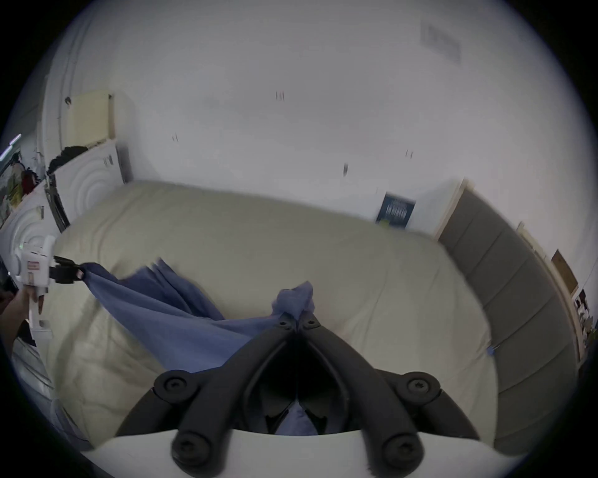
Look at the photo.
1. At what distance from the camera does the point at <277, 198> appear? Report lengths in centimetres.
The point at <277, 198> sits about 87.9 centimetres away.
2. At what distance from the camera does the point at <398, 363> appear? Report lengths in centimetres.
The point at <398, 363> sits about 29.1 centimetres away.
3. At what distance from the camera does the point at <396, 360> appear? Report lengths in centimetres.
The point at <396, 360> sits about 29.6 centimetres away.
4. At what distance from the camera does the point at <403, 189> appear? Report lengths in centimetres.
The point at <403, 189> sits about 74.3 centimetres away.
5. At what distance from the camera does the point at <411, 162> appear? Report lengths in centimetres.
The point at <411, 162> sits about 66.1 centimetres away.
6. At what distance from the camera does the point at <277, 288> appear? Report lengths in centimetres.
The point at <277, 288> sits about 42.5 centimetres away.
